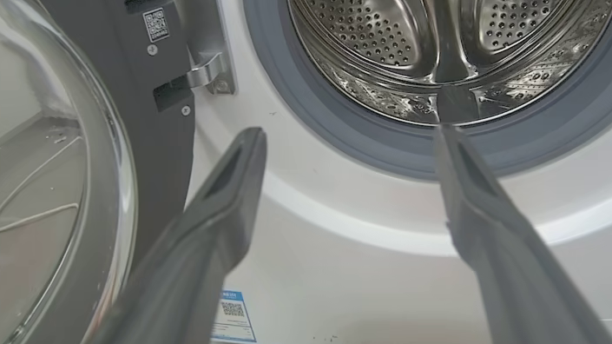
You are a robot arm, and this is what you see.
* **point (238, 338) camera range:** 0.629 m
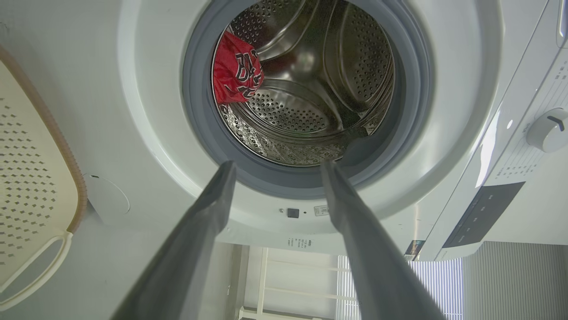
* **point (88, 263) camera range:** 0.505 m
